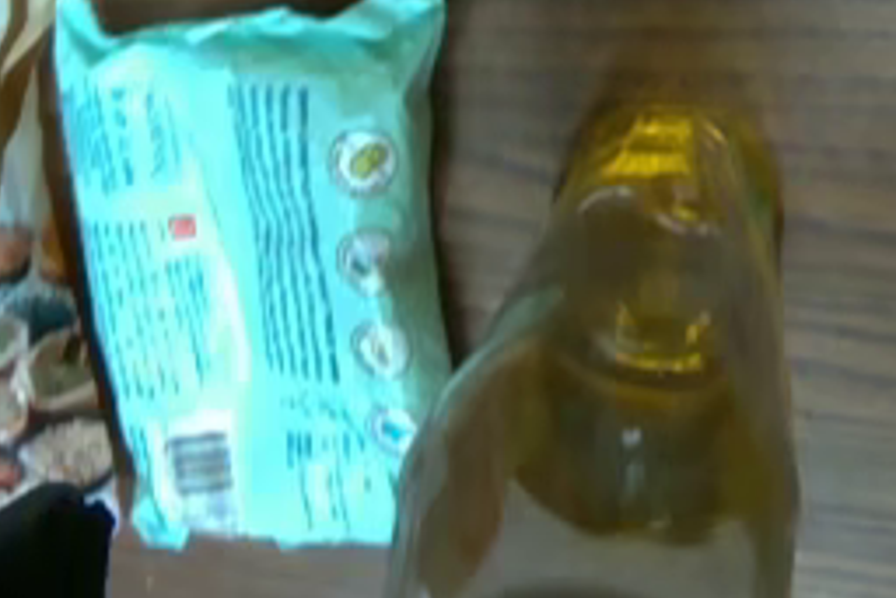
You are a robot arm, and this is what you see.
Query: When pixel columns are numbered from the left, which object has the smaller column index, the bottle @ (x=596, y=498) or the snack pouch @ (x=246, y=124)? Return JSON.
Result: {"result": "the snack pouch"}
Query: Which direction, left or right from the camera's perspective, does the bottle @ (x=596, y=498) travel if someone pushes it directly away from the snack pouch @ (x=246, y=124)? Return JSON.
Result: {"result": "right"}
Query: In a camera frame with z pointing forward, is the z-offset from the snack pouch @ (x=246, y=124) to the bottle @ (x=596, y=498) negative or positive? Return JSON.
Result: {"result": "negative"}
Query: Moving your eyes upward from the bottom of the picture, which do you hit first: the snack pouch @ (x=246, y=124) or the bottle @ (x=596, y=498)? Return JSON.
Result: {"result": "the bottle"}
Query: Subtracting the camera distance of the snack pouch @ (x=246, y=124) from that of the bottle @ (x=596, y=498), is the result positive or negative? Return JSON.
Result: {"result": "negative"}
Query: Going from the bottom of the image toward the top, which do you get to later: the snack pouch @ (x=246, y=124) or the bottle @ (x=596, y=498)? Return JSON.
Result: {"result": "the snack pouch"}
